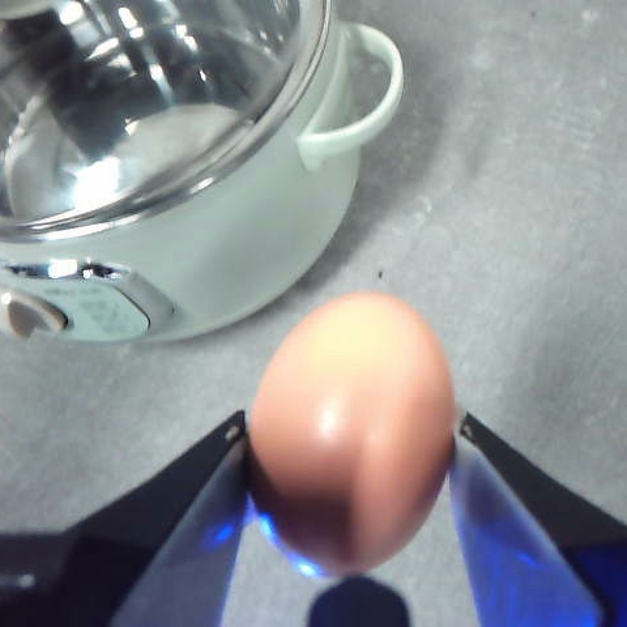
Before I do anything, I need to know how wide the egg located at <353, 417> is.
1.6 in.
